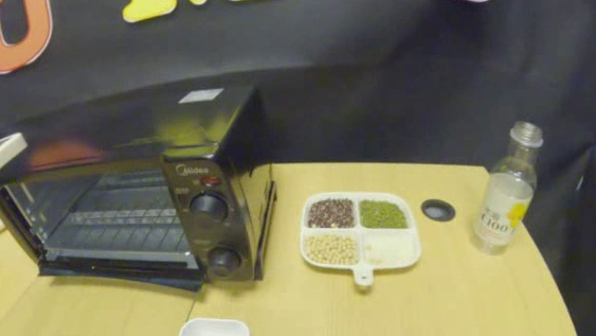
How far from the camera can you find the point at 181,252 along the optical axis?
0.358 meters

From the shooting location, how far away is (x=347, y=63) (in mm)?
608

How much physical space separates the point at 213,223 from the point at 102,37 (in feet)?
1.865

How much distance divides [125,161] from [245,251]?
0.504 ft

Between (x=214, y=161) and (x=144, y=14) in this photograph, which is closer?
(x=214, y=161)

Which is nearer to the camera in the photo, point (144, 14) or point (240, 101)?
point (240, 101)

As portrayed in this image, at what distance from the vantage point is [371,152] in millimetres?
700

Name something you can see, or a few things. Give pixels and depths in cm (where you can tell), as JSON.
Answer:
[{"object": "black cap", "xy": [437, 210], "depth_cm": 46.5}, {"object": "white divided dish", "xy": [390, 252], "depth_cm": 38.6}, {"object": "clear bottle", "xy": [508, 188]}, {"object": "black toaster oven", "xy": [147, 196], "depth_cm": 47.3}]

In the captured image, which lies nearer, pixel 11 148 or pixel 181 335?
pixel 181 335

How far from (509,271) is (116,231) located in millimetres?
536

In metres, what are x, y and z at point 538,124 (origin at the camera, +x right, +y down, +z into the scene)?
(0.553, -0.154, 0.636)

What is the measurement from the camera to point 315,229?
429 mm

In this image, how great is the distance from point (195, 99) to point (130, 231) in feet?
0.733

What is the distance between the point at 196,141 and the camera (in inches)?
11.55

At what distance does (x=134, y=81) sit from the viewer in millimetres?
621

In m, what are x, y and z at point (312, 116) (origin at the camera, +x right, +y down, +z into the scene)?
(0.030, -0.117, 0.660)

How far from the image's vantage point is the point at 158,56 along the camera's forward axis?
1.970ft

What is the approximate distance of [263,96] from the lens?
64.1 centimetres
